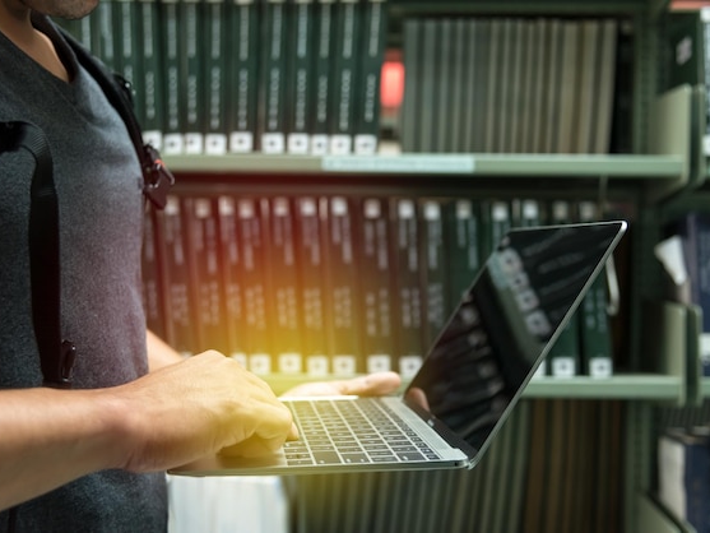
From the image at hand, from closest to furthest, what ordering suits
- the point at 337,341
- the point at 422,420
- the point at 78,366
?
the point at 78,366 < the point at 422,420 < the point at 337,341

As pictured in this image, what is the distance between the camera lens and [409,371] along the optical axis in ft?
4.51

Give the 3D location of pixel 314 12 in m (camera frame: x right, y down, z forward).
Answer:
(-0.08, -0.51, 1.42)

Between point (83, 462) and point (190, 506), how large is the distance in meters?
0.94

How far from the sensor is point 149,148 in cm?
88

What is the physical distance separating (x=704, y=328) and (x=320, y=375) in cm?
75

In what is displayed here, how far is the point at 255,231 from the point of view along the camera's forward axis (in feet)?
4.65

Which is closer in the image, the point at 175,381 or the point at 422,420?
the point at 175,381

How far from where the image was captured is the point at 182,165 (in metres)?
1.33

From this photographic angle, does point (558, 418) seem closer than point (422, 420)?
No

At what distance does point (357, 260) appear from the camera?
55.5 inches

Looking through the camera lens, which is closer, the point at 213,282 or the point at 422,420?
the point at 422,420

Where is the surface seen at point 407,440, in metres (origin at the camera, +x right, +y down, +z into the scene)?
(0.05, 0.18, 0.72)

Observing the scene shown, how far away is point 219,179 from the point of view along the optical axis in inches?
63.3

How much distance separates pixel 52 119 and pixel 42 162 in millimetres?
123

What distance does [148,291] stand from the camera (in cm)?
141

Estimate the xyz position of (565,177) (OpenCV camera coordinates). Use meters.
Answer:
(0.46, -0.20, 1.56)

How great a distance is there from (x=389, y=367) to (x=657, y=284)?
25.9 inches

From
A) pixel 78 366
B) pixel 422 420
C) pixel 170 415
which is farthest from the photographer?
pixel 422 420

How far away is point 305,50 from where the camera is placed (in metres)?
1.41

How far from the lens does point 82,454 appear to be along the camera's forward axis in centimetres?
47

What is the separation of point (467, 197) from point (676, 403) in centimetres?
61

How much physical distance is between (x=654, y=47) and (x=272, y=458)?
4.28 ft
